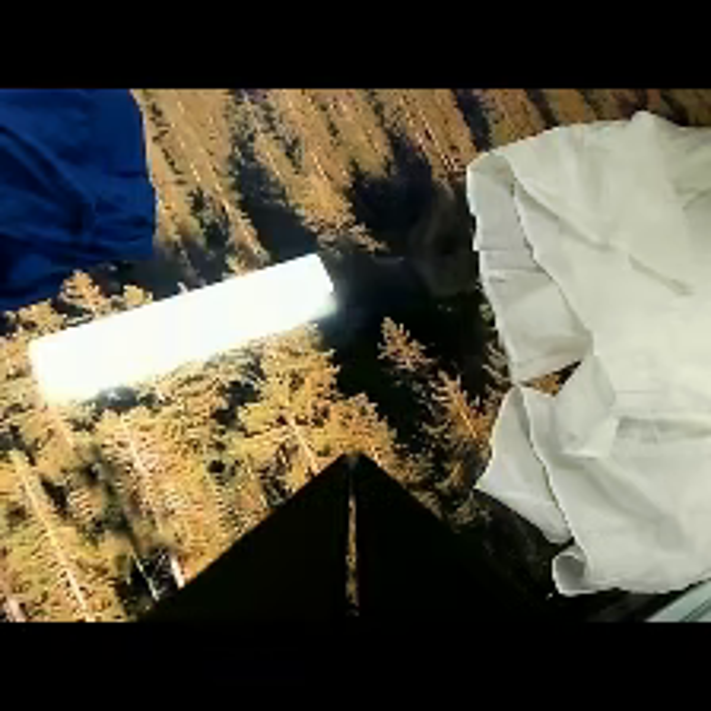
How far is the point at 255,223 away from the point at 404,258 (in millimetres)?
133

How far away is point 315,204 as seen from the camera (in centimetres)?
65.3

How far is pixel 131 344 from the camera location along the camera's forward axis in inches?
21.94

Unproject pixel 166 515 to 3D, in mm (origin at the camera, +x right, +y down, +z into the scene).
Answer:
(-112, 101, 518)

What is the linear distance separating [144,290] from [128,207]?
66 mm

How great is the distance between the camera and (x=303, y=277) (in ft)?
2.043

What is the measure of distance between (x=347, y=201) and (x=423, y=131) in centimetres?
12.2

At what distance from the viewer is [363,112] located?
0.708m

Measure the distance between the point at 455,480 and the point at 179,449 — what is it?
0.707 feet

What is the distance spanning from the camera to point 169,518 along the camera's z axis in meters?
0.518

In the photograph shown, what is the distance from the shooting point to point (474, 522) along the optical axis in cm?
59.0

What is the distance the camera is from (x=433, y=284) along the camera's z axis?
66.1 centimetres

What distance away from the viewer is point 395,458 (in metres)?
0.588

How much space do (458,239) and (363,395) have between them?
7.29 inches

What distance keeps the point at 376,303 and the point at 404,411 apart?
0.095 meters

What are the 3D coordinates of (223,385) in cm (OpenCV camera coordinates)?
(-8.0, 1.3, 56.7)

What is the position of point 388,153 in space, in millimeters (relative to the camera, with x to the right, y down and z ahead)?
(52, -196, 699)

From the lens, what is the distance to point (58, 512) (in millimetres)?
498
